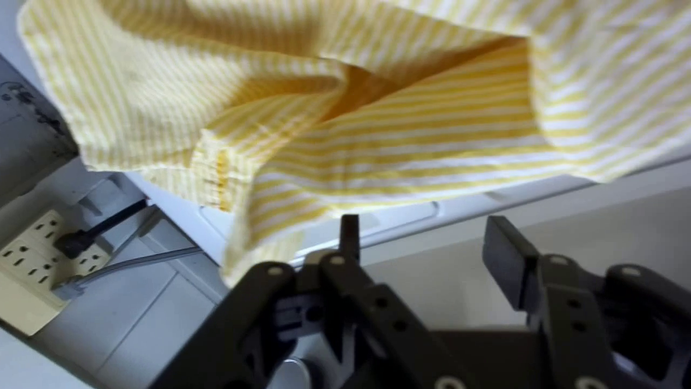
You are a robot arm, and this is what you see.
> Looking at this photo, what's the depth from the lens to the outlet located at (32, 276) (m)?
It's roughly 0.412 m from the lens.
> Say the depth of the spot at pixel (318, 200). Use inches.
The spot at pixel (318, 200) sits about 7.9 in away.
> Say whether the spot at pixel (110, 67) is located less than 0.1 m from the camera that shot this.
nope
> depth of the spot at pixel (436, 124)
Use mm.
191 mm or so.
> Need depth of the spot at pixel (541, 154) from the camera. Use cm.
I'd estimate 17.4 cm.
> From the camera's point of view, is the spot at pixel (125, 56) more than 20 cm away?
yep
